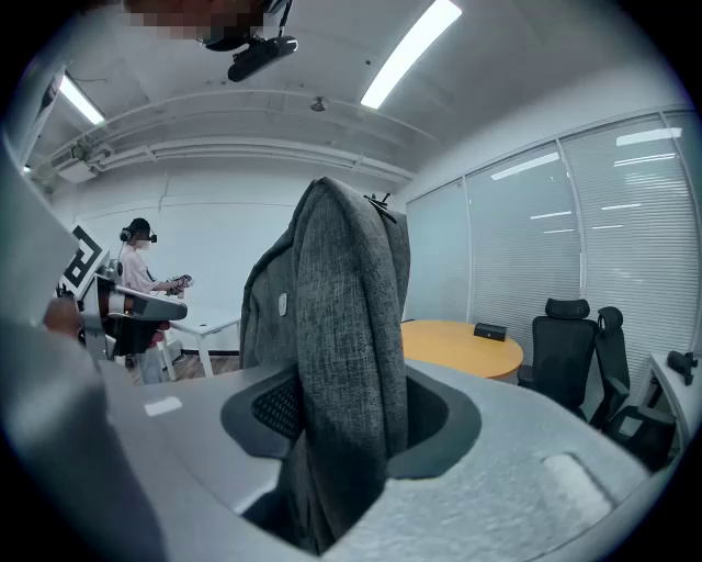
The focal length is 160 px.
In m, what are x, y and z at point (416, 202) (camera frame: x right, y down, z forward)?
(0.945, -1.098, 2.228)

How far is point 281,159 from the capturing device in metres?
1.967

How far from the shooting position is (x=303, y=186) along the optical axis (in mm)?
2125

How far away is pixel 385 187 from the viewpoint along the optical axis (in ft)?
8.556

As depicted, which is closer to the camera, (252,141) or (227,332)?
(252,141)

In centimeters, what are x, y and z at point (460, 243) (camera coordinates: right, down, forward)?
(120.8, -38.1, 164.2)

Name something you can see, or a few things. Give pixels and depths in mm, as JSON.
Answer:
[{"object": "round wooden table", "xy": [462, 345], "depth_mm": 945}]

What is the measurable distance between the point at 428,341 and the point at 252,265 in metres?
2.100

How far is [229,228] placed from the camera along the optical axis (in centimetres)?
180.8

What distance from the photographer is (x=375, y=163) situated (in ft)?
6.333

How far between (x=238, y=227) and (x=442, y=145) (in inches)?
112.43

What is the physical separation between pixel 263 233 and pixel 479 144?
2.767 m

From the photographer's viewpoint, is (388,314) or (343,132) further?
(343,132)

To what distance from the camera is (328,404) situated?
0.253 feet

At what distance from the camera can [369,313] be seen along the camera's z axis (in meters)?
0.085

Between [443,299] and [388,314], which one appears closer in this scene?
[388,314]

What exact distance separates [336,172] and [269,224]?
127.1cm

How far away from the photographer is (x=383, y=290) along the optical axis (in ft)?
0.279
